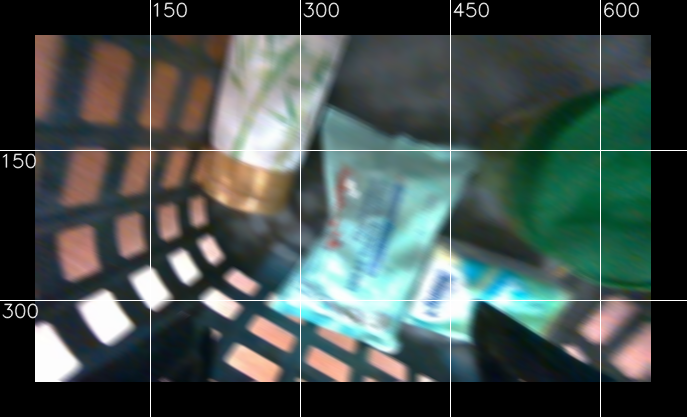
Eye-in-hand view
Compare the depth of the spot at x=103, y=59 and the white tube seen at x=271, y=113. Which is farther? white tube seen at x=271, y=113
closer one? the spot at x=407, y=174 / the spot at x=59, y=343 spot at x=59, y=343
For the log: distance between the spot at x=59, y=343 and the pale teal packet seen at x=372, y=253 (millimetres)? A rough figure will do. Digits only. 130
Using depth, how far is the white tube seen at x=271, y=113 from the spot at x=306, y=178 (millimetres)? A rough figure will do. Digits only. 59
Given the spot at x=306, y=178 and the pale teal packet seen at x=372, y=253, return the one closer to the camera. pale teal packet seen at x=372, y=253
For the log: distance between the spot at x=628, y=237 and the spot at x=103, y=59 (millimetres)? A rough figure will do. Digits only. 180
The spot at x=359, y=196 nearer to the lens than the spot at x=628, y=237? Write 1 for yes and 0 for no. 0
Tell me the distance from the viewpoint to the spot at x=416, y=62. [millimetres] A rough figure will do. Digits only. 173
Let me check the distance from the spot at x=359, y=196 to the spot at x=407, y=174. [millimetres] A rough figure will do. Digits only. 27
